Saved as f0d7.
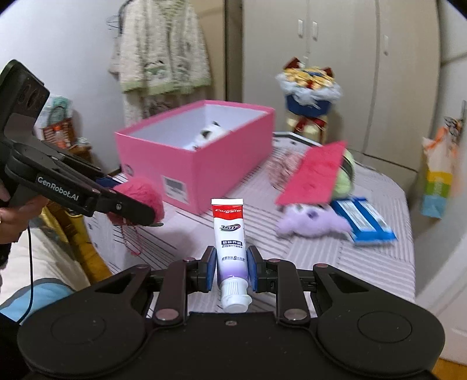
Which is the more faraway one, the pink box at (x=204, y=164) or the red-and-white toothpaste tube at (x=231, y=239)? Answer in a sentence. I think the pink box.
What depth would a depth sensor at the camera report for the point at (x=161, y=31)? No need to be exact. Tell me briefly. About 855 millimeters from the camera.
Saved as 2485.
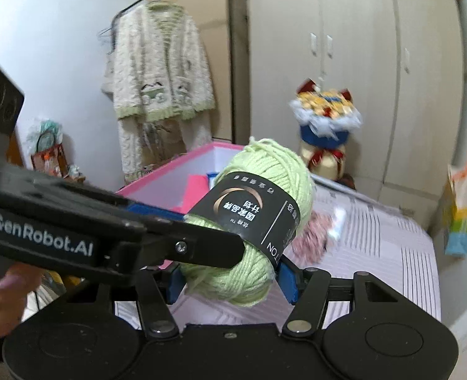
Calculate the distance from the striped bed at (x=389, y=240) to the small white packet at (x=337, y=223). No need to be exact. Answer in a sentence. My estimate is 144 millimeters.
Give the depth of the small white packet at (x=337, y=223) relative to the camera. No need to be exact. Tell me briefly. About 370 millimeters from the camera.
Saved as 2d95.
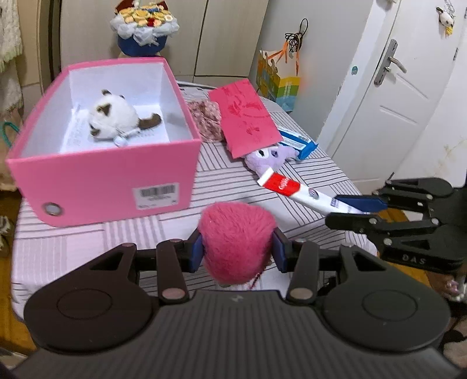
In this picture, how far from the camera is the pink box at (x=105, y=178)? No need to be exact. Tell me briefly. 181 millimeters from the camera.
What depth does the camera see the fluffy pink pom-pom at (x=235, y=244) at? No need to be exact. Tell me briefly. Maybe 127 millimeters.
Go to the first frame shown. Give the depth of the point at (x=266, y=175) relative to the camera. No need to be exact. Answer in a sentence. It's 442 millimeters away.
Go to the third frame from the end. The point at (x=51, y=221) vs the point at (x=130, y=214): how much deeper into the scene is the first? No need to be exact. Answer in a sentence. I'd say 656 millimeters.
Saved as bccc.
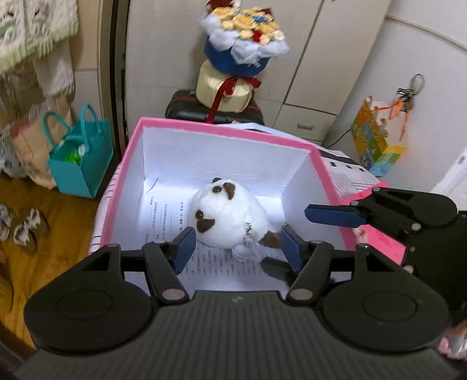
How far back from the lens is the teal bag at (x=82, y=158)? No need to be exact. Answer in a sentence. The depth is 633 millimeters.
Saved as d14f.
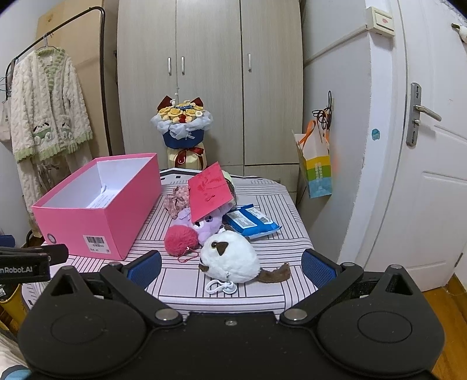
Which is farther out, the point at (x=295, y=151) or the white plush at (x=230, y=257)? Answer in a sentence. It's the point at (x=295, y=151).
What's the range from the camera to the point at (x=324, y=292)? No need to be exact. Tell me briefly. About 64 millimeters.
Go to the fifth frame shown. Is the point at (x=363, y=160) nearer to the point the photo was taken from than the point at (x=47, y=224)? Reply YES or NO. NO
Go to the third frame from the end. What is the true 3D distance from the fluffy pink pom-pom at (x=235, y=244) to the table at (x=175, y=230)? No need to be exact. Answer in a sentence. My estimate is 143 millimeters.
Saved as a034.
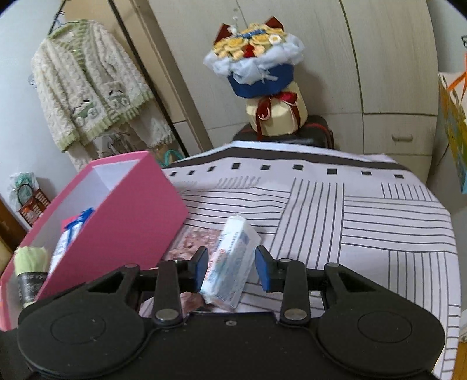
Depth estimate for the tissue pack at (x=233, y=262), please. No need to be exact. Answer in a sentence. The depth is 182 millimeters.
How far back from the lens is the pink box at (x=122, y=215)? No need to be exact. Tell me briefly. Approximately 211 millimeters.
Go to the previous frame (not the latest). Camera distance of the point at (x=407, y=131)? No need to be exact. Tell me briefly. Maybe 514 millimeters.
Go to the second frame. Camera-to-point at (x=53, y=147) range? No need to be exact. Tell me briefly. Approximately 1064 millimeters.
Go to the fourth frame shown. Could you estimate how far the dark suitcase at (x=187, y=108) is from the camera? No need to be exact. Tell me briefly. Approximately 708 millimeters.
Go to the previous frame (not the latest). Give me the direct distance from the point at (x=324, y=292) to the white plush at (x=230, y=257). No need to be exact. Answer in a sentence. My estimate is 228 millimeters.
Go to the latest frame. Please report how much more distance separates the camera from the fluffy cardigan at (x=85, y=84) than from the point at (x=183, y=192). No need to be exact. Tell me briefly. Looks like 356 millimeters.
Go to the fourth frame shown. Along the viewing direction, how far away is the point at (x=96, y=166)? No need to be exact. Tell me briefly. About 750 millimeters from the camera.
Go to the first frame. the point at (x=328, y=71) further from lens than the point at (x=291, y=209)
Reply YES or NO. YES
